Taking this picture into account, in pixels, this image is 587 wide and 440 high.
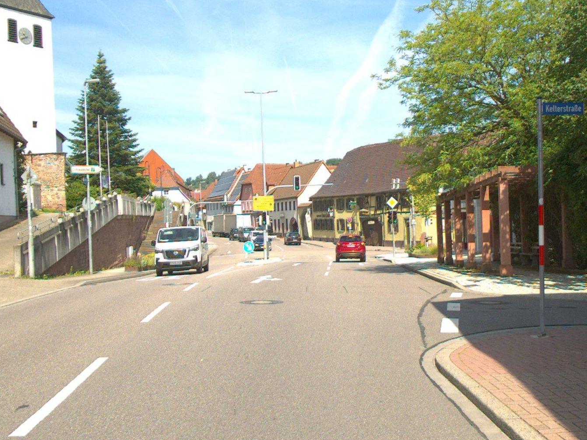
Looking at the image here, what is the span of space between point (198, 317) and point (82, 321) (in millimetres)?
1851

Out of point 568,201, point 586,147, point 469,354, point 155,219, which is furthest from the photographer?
point 155,219

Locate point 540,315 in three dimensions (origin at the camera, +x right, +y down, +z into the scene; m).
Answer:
(3.98, 1.47, 11.20)

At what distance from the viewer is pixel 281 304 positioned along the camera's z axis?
13.7 metres

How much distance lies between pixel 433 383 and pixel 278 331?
3.68m

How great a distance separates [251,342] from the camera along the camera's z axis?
9029 millimetres

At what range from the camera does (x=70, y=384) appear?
6.77 metres

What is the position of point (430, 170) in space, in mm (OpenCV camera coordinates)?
(4912, -1692, 25128)

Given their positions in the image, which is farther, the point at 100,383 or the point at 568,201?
the point at 568,201

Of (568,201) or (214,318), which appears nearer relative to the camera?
(214,318)

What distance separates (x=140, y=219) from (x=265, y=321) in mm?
49668

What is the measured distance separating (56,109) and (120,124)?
660cm

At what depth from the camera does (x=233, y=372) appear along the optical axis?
23.5ft

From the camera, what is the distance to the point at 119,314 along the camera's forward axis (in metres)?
12.2

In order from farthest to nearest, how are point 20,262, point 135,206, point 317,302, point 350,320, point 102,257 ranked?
point 135,206 > point 102,257 > point 20,262 > point 317,302 > point 350,320

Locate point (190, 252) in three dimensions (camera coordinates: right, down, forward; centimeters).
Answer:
(-418, 127, 2881)

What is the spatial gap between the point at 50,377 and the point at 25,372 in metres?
0.48

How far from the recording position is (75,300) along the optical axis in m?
15.1

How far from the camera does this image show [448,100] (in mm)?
24249

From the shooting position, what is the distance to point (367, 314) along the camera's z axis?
11.7 metres

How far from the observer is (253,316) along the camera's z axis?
1162 centimetres

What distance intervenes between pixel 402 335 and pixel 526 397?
12.1 feet

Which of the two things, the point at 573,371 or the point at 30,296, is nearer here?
the point at 573,371
